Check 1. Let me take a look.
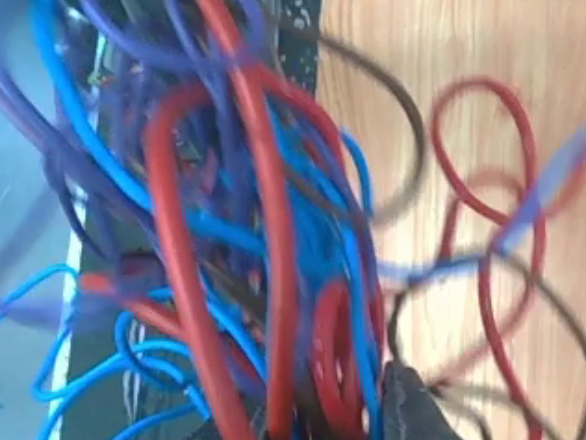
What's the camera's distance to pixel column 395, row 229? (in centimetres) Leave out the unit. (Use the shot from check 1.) 42.9
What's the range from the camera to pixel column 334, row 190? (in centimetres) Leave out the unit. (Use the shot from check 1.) 13.9
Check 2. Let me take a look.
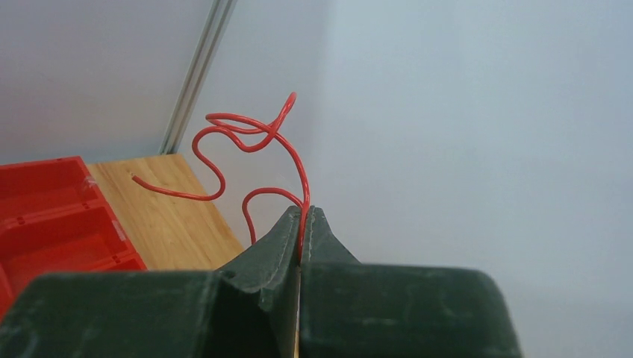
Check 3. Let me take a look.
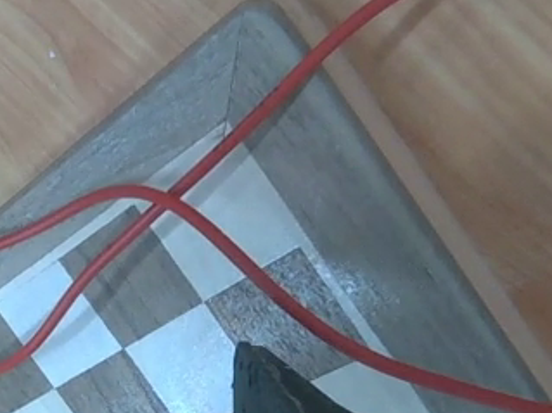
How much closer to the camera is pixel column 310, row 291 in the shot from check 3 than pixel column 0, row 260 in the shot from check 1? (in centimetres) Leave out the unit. 37.1
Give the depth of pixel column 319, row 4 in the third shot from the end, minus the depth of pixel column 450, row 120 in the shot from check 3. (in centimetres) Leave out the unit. 30.9
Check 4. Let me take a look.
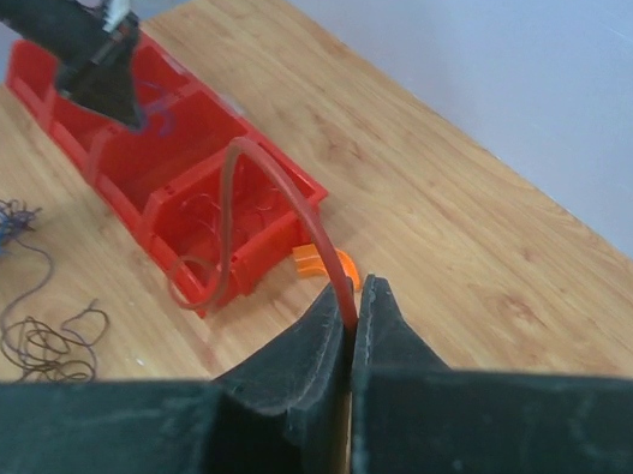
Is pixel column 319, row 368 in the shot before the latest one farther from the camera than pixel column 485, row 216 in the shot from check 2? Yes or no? No
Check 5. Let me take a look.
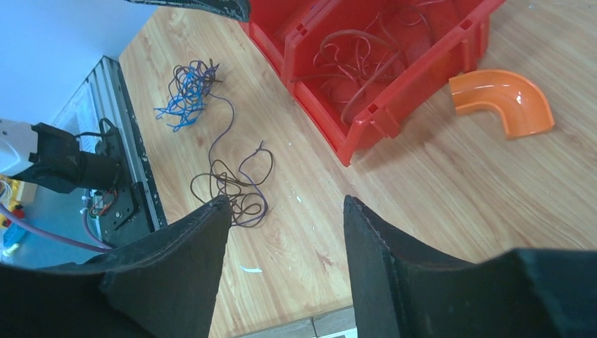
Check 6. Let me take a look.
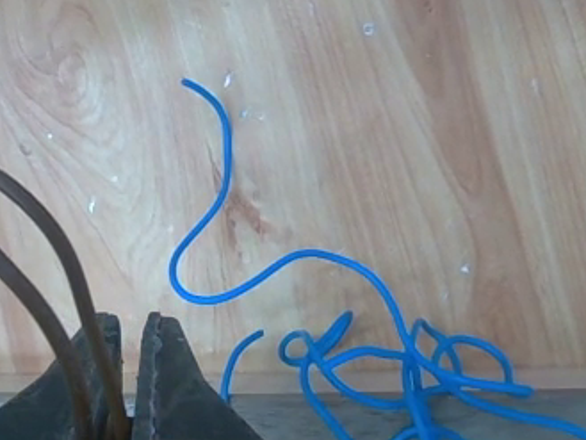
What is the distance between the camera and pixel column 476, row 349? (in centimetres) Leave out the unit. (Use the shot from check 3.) 17.6
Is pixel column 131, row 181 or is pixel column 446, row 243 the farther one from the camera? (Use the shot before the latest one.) pixel column 131, row 181
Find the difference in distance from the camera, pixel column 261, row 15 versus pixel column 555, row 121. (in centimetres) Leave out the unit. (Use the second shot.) 25.4
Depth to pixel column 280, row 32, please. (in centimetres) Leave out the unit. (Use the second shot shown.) 61.2
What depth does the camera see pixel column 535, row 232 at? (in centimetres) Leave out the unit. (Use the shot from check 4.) 60.2
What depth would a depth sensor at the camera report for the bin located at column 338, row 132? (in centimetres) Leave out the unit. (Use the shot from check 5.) 29.5
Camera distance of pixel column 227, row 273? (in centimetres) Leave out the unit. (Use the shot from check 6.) 22.1
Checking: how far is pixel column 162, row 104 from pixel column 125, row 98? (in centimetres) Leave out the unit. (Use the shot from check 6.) 1.2
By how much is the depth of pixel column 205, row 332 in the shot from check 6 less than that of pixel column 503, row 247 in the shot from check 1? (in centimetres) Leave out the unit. 17.4
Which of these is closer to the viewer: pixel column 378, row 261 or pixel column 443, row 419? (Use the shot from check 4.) pixel column 443, row 419
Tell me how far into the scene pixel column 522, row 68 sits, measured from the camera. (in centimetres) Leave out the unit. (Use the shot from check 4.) 54.9
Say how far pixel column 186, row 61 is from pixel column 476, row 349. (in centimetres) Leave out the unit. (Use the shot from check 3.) 9.2
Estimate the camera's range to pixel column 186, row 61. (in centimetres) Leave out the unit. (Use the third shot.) 17.4
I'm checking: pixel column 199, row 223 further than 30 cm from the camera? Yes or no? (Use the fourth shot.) Yes
